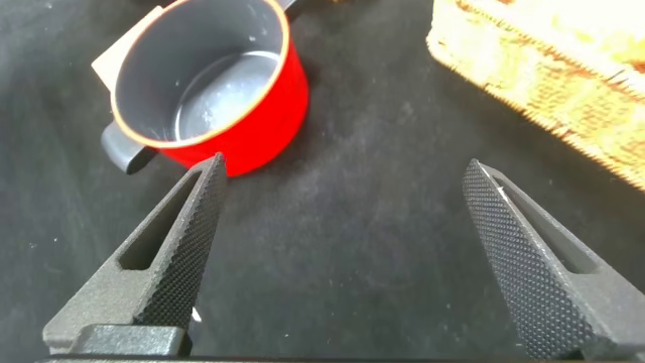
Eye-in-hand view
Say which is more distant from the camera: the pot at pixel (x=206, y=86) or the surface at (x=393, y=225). The pot at pixel (x=206, y=86).
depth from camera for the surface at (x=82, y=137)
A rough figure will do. Approx. 34cm.
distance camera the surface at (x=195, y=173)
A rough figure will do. Approx. 11cm.
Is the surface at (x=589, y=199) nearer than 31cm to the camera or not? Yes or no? Yes.
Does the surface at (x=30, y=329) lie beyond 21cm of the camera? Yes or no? Yes.
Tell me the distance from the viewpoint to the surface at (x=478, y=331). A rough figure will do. Approx. 19cm.
